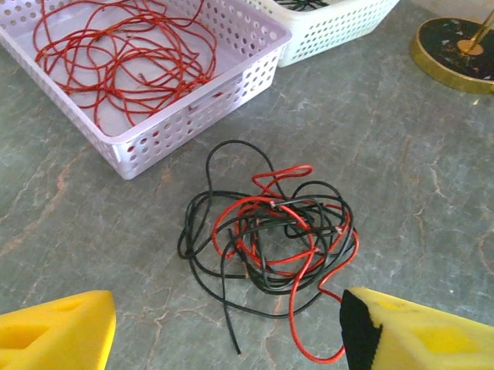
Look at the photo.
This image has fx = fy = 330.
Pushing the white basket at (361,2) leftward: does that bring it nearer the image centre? Yes.
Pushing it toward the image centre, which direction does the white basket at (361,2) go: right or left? Left.
